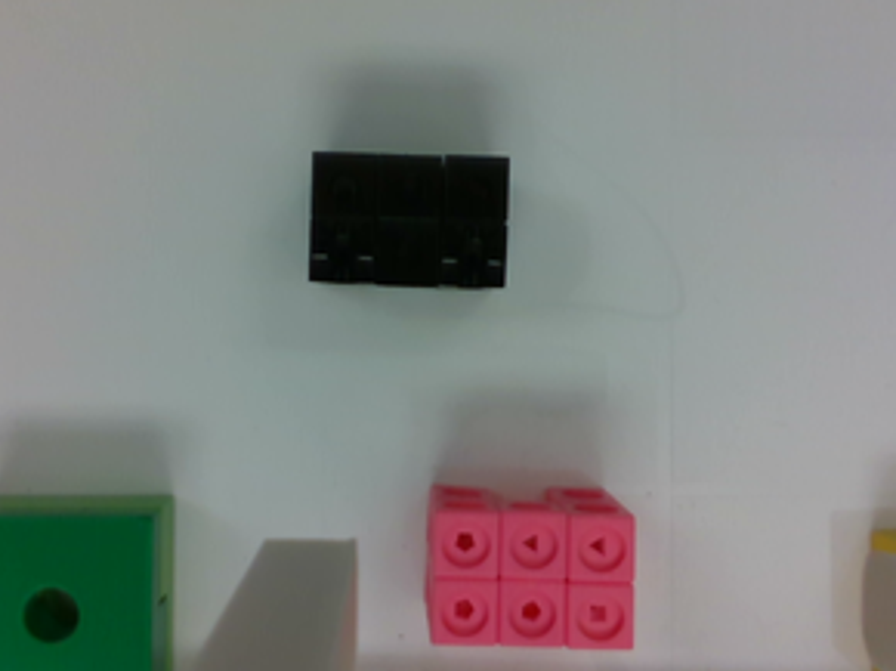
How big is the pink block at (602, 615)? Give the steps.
Actual span ≈ 1.9 cm
Opposite edges: (566, 615), (631, 615)
Apparent span = 631 - 566 = 65 px
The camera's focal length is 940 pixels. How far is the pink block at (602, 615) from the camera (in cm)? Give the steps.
Distance from the camera = focal length * actual span / apparent span = 940 * 1.9 / 65 = 27.5 cm
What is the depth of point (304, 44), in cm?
30.9
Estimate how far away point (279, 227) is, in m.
0.31
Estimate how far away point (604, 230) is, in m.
0.31
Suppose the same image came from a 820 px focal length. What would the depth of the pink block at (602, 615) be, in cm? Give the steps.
Distance from the camera = focal length * actual span / apparent span = 820 * 1.9 / 65 = 24.0 cm
